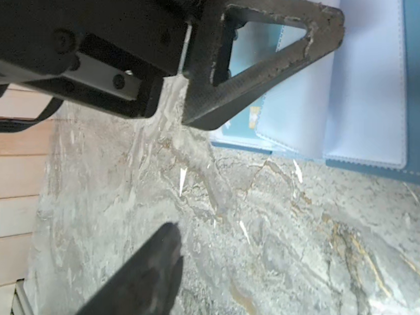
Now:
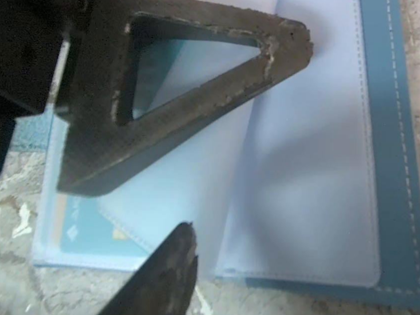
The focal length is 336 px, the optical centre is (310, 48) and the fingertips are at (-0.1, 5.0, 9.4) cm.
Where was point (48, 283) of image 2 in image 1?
[217, 152]
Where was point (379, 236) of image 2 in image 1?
[406, 136]
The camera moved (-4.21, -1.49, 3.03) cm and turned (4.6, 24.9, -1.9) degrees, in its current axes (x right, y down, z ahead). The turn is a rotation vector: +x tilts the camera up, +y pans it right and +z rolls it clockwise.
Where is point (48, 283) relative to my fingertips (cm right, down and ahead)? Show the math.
Same point in image 1: (217, 152)
Lens distortion: small
With the camera's turn undone = (217, 152) rotated by (-4.6, -24.9, 1.9) degrees = (11, 209)
Shift in y = 209 - 283 = -74 px
Pixels from centre = 209 - 48 = 161 px
Depth = (focal length * move down - pixels from centre * move ahead) / shift = (336 * (-1.49) - 161 * 3.03) / (-74) = (-500.64 - 487.83) / (-74) = -988.47 / (-74) = 13.4 cm
Right of the camera: about -10.5 cm
Down from the camera: about 8.8 cm
From the fingertips = (right, down, depth) - fingertips = (-10.5, 8.8, 13.4) - (-0.1, 5.0, 9.4) = (-10.4, 3.8, 4.0) cm
If I closed now, would that point be between the fingertips? no
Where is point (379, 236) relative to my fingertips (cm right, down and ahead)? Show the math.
Same point in image 1: (406, 136)
Lens distortion: small
With the camera's turn undone = (406, 136) rotated by (-4.6, -24.9, 1.9) degrees = (254, 164)
Shift in x = 254 - 379 = -125 px
Pixels from centre = 254 - 310 = -56 px
Depth = (focal length * move right - pixels from centre * move ahead) / shift = (336 * (-4.21) - (-56) * 3.03) / (-125) = (-1414.56 - (-169.68)) / (-125) = -1244.88 / (-125) = 10.0 cm
Right of the camera: about 2.1 cm
Down from the camera: about 5.2 cm
From the fingertips = (right, down, depth) - fingertips = (2.1, 5.2, 10.0) - (-0.1, 5.0, 9.4) = (2.2, 0.2, 0.6) cm
If I closed now, would that point be between the fingertips? maybe
